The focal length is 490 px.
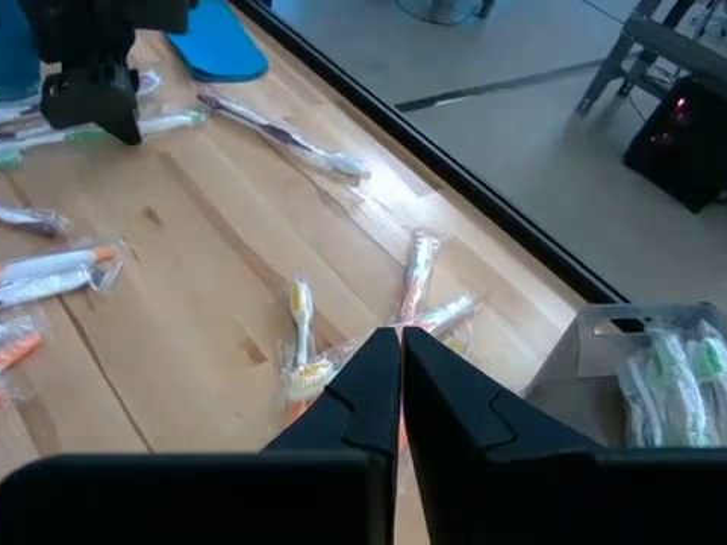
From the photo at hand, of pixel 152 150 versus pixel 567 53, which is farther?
pixel 567 53

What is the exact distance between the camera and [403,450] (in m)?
0.300

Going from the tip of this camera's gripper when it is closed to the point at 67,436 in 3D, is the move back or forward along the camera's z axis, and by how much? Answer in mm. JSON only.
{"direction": "forward", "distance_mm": 152}

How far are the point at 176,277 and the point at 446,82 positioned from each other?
2.650 m

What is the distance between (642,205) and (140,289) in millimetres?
2555

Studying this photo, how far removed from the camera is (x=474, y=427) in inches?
2.52

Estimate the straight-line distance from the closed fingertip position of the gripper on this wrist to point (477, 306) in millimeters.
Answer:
306

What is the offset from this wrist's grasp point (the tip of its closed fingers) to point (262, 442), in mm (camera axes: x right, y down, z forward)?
(-69, 81, 176)

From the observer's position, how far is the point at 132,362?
0.298m

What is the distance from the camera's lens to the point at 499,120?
2570 mm

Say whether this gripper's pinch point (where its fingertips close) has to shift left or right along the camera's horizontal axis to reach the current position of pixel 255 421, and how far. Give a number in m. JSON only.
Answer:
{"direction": "left", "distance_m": 0.074}

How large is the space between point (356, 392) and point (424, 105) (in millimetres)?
2570

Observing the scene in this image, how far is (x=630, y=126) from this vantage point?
9.591 feet

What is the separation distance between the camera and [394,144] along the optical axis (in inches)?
21.08

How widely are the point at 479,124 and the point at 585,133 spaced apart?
2.287 ft

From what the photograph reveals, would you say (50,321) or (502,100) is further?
(502,100)

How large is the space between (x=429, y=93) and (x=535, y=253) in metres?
2.304

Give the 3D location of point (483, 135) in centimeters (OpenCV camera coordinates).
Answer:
(59.0, -67.3, 241.8)

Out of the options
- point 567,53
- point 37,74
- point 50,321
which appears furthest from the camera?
point 567,53

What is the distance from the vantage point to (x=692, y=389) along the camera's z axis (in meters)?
0.308

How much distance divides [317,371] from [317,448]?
0.236 metres

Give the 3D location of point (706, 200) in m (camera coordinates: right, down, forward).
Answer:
(1.680, -0.352, 2.397)

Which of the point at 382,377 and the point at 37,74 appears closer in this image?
the point at 382,377

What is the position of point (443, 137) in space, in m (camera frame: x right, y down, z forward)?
(0.371, -0.634, 2.306)

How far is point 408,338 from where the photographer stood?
99 millimetres

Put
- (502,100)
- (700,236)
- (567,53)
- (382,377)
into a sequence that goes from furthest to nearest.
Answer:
(567,53)
(502,100)
(700,236)
(382,377)

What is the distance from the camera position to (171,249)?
1.192 ft
